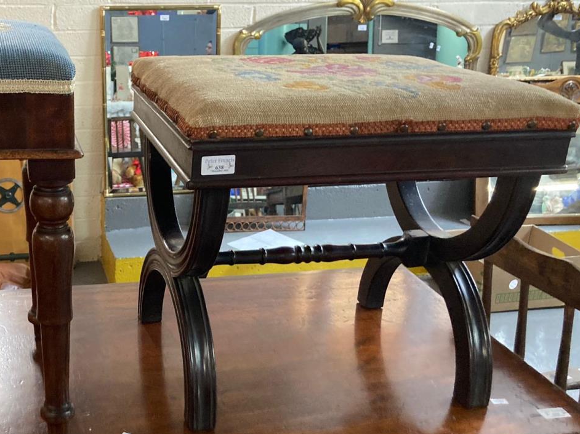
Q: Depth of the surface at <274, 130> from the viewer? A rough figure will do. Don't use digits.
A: one hundred twenty centimetres
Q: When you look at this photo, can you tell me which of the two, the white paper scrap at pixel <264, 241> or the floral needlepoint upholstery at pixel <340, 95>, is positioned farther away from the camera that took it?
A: the white paper scrap
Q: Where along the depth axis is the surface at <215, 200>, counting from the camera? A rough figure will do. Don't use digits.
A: one hundred twenty-seven centimetres
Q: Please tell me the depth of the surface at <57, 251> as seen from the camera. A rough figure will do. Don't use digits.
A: one hundred twenty-three centimetres
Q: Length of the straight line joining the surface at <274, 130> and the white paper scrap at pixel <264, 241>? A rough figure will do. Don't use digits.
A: one hundred fourteen centimetres
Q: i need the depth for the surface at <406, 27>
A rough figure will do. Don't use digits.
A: two hundred thirty-six centimetres
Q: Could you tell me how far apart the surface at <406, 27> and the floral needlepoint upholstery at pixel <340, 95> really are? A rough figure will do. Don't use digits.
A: one hundred twenty-three centimetres
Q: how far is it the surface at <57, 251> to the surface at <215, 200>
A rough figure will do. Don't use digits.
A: twenty centimetres
